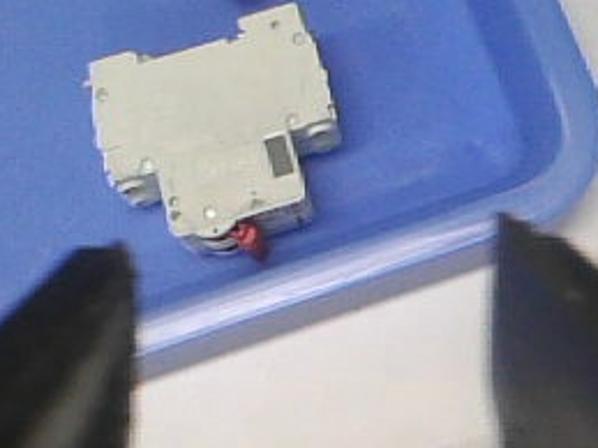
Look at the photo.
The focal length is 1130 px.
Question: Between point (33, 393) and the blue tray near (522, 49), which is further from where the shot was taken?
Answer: That would be the blue tray near (522, 49).

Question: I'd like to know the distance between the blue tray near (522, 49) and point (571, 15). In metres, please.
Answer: I get 0.038 m.

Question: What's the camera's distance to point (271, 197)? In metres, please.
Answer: Estimated at 0.353 m.

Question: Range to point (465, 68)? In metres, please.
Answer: I'd estimate 0.392 m.

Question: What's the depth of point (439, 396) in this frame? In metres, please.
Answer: Point (439, 396) sits about 0.373 m away.

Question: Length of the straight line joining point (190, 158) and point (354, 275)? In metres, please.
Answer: Roughly 0.063 m.

